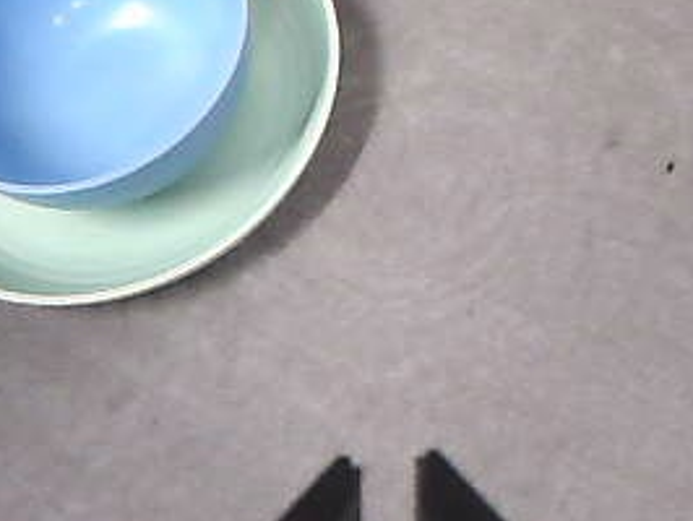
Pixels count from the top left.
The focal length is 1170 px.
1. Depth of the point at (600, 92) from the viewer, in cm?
The point at (600, 92) sits about 46.0 centimetres away.
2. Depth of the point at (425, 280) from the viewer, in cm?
About 44.1 centimetres.
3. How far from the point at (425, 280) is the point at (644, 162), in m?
About 0.096 metres, straight-line.
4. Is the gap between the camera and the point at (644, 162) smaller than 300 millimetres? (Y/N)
N
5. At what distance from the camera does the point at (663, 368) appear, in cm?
Approximately 41.4 centimetres.
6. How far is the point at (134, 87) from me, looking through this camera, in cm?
Somewhere near 48.6 centimetres.
